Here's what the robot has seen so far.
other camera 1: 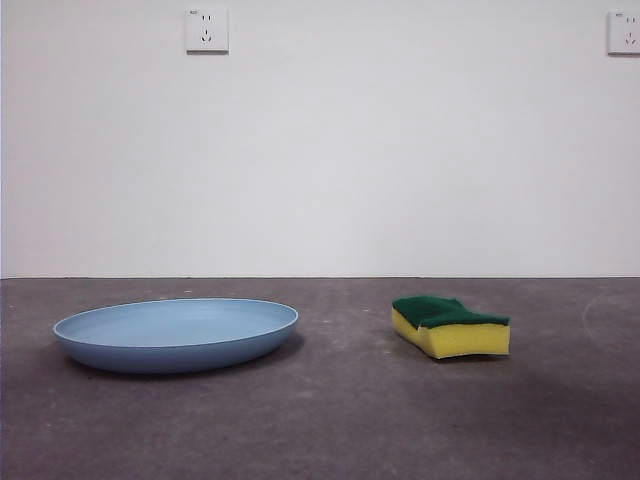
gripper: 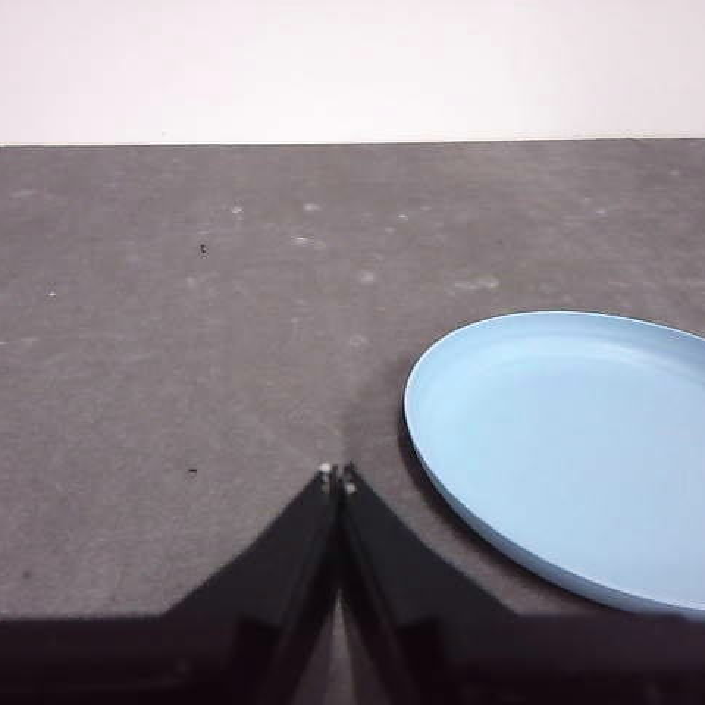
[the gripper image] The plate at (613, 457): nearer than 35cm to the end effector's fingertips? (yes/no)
yes
